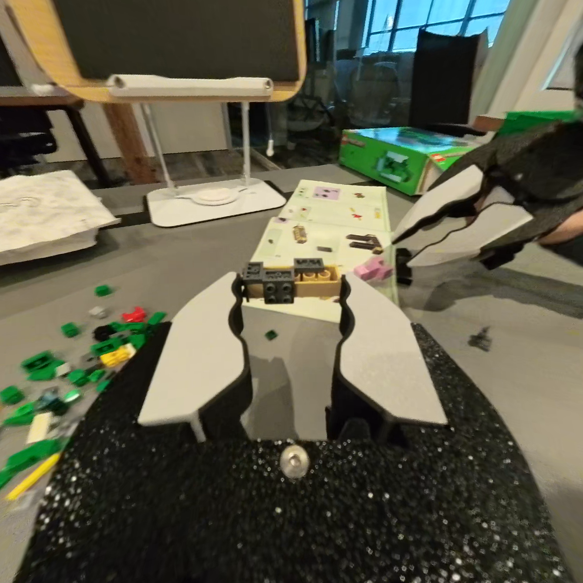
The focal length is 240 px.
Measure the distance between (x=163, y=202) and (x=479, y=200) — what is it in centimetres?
45.7

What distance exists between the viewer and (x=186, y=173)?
2647 mm

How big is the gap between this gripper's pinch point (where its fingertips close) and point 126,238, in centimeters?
31.8

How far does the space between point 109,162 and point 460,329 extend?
376.0 centimetres

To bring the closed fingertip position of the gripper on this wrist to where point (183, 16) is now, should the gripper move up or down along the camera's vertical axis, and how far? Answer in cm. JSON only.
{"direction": "up", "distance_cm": 33.1}

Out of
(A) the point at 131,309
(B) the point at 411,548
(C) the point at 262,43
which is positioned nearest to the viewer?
(B) the point at 411,548

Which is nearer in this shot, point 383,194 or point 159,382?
point 159,382

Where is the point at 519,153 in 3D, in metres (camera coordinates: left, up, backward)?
(-0.189, 0.114, -0.202)

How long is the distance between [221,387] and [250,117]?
14.449ft

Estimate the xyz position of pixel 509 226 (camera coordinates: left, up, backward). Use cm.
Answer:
(-17.5, 5.2, -19.6)

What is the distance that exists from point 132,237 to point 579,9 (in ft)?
15.970

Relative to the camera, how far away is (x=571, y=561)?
0.123m

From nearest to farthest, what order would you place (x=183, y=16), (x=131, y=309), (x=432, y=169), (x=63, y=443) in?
(x=63, y=443) → (x=131, y=309) → (x=183, y=16) → (x=432, y=169)

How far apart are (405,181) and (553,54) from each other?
14.397 feet

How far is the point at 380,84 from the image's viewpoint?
10.517 ft

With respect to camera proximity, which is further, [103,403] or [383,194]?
[383,194]

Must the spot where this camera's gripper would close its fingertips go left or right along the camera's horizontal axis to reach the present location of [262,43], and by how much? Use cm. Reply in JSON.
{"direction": "left", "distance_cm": 4.1}

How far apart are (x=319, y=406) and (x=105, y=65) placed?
44.2 centimetres

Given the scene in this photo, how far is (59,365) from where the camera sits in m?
0.193

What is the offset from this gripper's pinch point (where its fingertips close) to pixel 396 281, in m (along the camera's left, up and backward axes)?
(-0.122, 0.003, -0.143)

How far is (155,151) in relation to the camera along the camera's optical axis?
309.5cm

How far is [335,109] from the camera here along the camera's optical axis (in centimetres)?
342.3

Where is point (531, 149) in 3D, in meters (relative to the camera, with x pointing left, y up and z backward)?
(-0.195, 0.115, -0.199)

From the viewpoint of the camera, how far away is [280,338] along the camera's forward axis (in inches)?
8.81

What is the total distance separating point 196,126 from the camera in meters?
3.165

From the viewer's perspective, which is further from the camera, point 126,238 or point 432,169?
point 432,169

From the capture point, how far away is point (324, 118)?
340.1 centimetres
